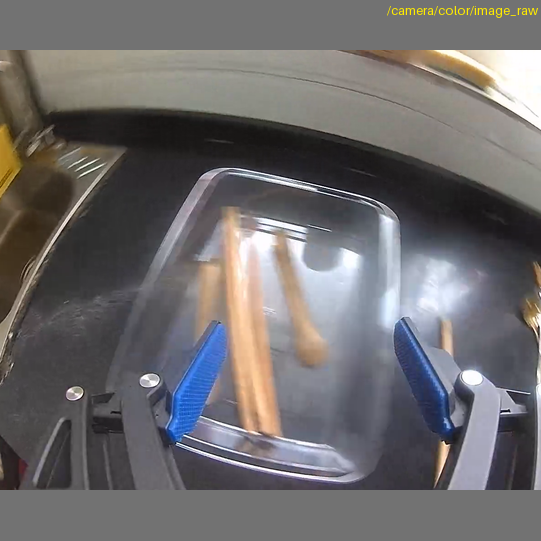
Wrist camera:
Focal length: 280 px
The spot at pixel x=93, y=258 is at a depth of 11.6 in.
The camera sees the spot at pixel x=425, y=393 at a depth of 3.0 in.
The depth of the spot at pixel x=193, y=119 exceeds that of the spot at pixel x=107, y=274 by 3.9 in.
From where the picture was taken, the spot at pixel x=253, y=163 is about 14.8 in away.
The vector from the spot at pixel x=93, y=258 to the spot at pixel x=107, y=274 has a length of 1.4 in.
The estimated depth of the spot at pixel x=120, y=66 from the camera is 12.7 in.
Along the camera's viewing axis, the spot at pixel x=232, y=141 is 15.6 in out.
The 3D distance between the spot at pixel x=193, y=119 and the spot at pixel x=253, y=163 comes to 5.1 in.
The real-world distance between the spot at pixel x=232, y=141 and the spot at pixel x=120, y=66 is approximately 9.8 in.
